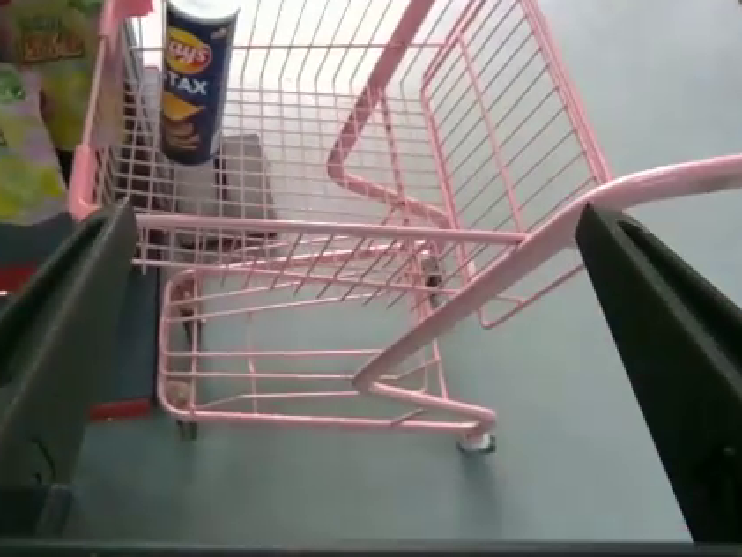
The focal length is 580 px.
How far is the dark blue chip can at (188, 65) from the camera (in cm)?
54.4
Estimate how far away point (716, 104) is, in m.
1.79
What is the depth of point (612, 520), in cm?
112.4
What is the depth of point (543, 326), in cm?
131.3
